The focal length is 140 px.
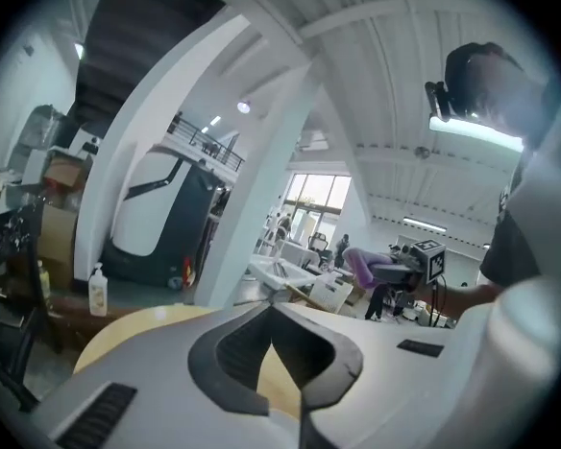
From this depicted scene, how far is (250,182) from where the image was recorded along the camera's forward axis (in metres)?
0.79

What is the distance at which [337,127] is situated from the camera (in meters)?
1.68

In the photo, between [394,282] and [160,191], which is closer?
[394,282]

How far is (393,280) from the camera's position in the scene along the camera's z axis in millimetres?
239

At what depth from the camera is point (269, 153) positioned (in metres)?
0.85

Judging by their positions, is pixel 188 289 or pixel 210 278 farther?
pixel 188 289

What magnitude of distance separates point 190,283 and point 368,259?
4.295 ft

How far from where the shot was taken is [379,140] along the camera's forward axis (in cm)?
178.3

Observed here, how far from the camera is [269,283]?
30.41 inches

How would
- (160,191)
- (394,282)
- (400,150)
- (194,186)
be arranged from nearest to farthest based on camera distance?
(394,282), (160,191), (194,186), (400,150)

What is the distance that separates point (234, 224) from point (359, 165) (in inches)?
101.60

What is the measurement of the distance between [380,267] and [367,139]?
2483mm

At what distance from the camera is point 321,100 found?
135.2 cm

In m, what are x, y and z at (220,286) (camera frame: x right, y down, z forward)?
(-0.373, 0.388, 0.816)

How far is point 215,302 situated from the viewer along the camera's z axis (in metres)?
0.81

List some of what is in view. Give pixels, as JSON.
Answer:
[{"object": "soap bottle", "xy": [98, 291]}]

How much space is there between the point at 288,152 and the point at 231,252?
76.9 cm

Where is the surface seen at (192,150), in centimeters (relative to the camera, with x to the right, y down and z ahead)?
(-347.1, -301.7, 487.7)
